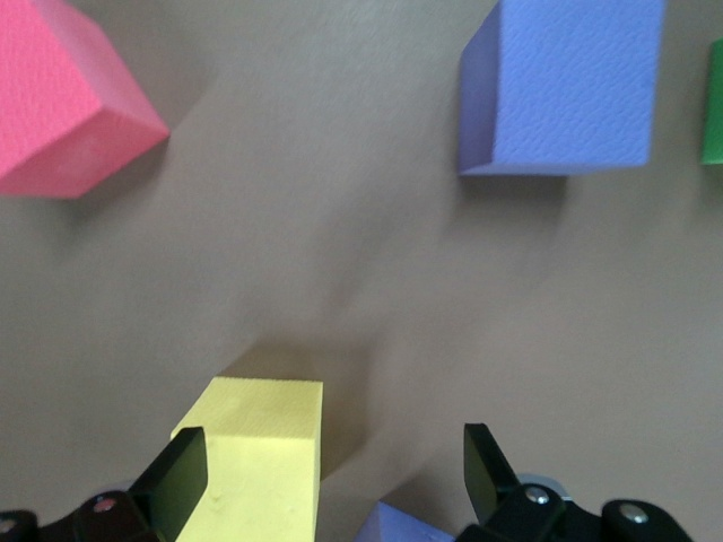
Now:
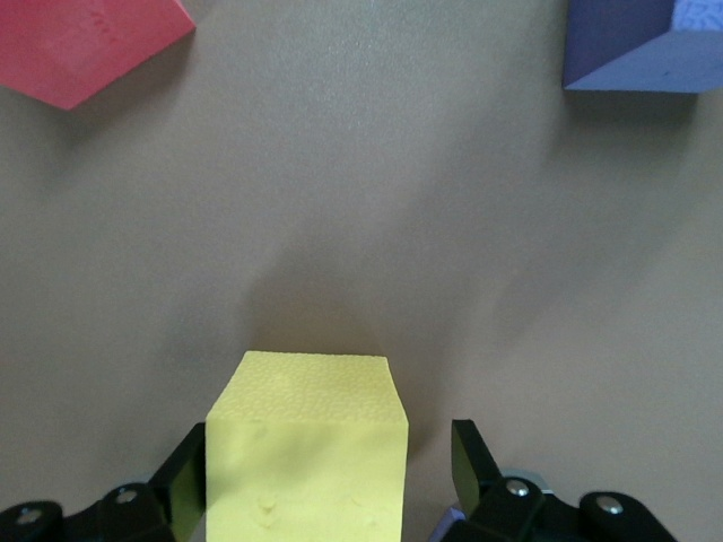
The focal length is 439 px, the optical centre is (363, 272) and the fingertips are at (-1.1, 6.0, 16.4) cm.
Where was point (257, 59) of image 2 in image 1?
[216, 156]
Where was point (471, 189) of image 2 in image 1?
[387, 250]
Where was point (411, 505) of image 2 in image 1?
[345, 498]
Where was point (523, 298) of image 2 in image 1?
[434, 330]
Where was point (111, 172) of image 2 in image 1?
[108, 242]
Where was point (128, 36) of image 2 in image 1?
[116, 152]
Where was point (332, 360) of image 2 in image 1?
[278, 385]
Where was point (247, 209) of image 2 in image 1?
[212, 269]
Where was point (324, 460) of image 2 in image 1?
[255, 464]
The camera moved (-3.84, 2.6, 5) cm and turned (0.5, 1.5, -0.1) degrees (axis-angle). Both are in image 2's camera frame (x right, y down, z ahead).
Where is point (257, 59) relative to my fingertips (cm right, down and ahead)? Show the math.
In image 1: (216, 156)
Lens distortion: small
Without the rotation = (216, 156) rotated by (-0.5, -1.5, 0.1) degrees = (204, 159)
Parallax in y = 159 − 59 = 100 px
Pixels from centre = 159 − 272 = -113 px
Depth = (focal length × move down − pixels from centre × move ahead) / parallax = (439 × 2.6 − (-113) × 5) / 100 = (1141.4 − (-565)) / 100 = 1706.4 / 100 = 17.1 cm
Right of the camera ≈ -4.2 cm
Down from the camera ≈ -8.4 cm
From the fingertips = (right, down, depth) − fingertips = (-4.2, -8.4, 17.1) − (-1.1, 6.0, 16.4) = (-3.1, -14.4, 0.7) cm
Between the fingers? no
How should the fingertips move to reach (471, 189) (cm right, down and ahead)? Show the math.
In image 1: (387, 250)
Lens distortion: small
Without the rotation = (387, 250) rotated by (-0.5, -1.5, 0.1) degrees = (376, 254)
Parallax in x = 376 − 471 = -95 px
Pixels from centre = 376 − 363 = 13 px
Depth = (focal length × move right − pixels from centre × move ahead) / parallax = (439 × (-3.84) − 13 × 5) / (-95) = (-1685.76 − 65) / (-95) = -1750.76 / (-95) = 18.4 cm
Right of the camera = (x − centre x) × depth / focal length = (471 − 363) × 18.4 / 439 = 4.5 cm
Down from the camera = (y − centre y) × depth / focal length = (189 − 272) × 18.4 / 439 = -3.5 cm
From the fingertips = (right, down, depth) − fingertips = (4.5, -3.5, 18.4) − (-1.1, 6.0, 16.4) = (5.6, -9.5, 2.0) cm
Between the fingers? no
